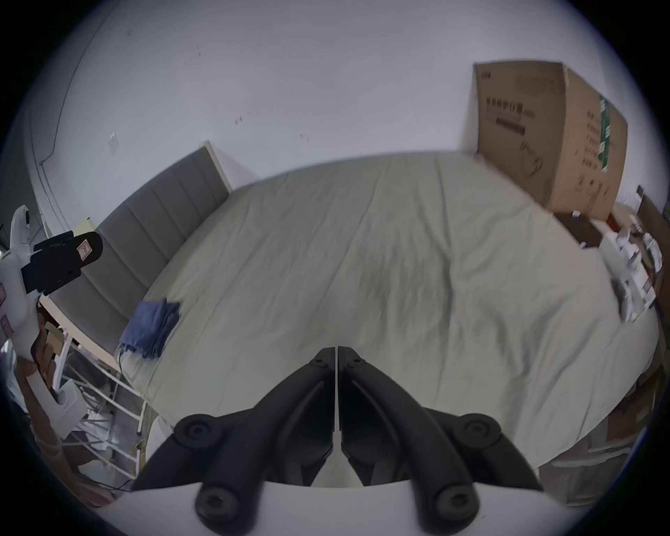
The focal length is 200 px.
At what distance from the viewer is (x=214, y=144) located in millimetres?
924

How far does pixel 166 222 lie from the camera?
27.03 inches

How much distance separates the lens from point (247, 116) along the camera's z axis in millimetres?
807

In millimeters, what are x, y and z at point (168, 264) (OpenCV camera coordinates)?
(-737, -18, 678)

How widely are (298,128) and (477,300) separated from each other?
1.074m

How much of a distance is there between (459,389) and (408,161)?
0.855 meters

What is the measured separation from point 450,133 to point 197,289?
1282mm

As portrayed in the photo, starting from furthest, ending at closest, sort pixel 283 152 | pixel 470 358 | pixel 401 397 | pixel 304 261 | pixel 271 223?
pixel 283 152
pixel 271 223
pixel 304 261
pixel 470 358
pixel 401 397

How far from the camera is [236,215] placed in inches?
30.32

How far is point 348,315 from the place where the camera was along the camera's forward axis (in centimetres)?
32.9

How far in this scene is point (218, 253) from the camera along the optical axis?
58.4 cm

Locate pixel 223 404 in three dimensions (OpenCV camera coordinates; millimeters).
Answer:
(-191, 233, 252)

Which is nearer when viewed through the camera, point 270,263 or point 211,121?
point 270,263

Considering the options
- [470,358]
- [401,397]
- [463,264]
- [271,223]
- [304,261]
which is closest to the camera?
[401,397]

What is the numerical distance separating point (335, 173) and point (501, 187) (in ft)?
2.193

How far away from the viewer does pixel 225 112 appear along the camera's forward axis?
2.550 ft

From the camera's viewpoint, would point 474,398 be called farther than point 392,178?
No

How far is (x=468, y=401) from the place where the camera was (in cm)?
18.6

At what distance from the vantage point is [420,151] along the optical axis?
0.837 meters

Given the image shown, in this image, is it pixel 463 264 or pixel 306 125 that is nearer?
pixel 463 264

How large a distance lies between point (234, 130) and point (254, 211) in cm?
63.9

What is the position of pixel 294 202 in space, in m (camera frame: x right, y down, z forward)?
(-0.147, -0.238, 0.686)

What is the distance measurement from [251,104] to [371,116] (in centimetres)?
63.8
